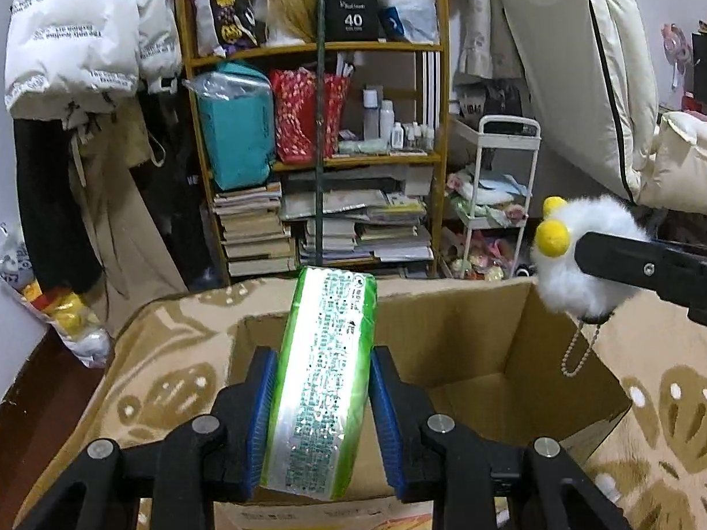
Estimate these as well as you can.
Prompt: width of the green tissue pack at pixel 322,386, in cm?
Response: approximately 2.8cm

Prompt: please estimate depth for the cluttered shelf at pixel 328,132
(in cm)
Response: approximately 89.7cm

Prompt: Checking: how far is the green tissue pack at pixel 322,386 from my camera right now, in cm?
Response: approximately 9.9cm

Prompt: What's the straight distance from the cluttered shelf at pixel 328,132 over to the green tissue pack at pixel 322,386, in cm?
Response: approximately 88.6cm

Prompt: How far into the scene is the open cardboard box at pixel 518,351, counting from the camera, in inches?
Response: approximately 11.2in

